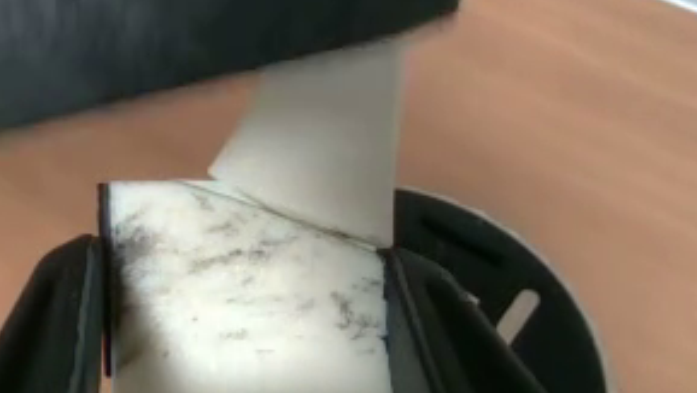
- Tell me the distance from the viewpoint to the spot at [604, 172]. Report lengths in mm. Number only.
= 594
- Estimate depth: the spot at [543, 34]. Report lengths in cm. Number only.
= 68.7
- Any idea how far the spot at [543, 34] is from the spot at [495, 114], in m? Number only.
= 0.099
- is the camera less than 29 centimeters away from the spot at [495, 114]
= no
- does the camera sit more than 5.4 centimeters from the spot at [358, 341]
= yes
